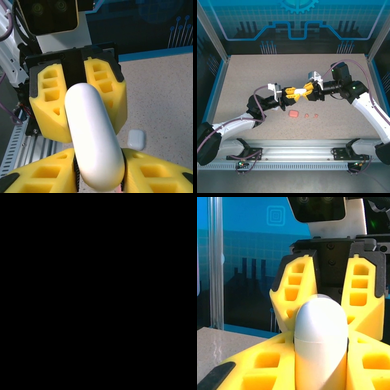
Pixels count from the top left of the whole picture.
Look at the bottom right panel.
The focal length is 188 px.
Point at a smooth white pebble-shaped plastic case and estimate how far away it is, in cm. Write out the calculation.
Location: (320, 342)
Edges: (293, 342), (347, 342)
Apparent span = 347 - 293 = 54 px
Real span: about 2.0 cm
Depth = focal length * real span / apparent span = 188 * 2.0 / 54 = 7.0 cm
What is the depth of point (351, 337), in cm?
8.0
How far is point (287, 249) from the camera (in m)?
0.728
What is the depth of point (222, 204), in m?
0.753
